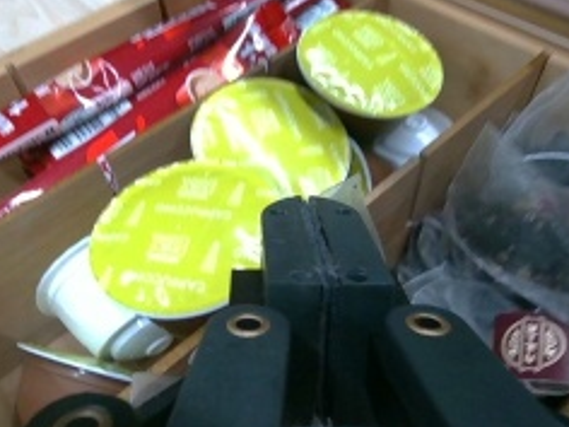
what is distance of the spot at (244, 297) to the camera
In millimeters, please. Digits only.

91

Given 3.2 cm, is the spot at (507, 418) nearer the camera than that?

no

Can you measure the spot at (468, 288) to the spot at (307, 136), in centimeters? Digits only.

6.8

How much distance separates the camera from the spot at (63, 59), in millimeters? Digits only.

203

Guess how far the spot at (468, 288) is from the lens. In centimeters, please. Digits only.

15.3

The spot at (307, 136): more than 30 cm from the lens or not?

no

